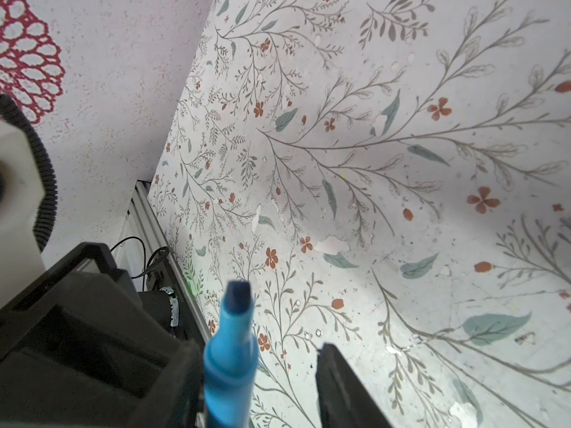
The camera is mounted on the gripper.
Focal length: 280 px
Query: How far off are the gripper fingertips from the blue pen located at column 231, row 348?
Options: 29 millimetres | 17 millimetres | 50 millimetres
Result: 29 millimetres
